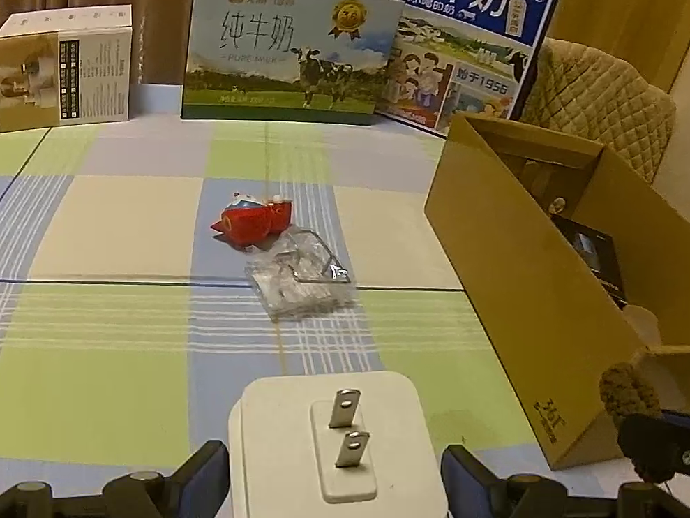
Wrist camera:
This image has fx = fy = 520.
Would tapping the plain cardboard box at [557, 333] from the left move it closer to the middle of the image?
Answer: no
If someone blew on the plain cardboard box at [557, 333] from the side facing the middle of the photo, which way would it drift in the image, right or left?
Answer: right
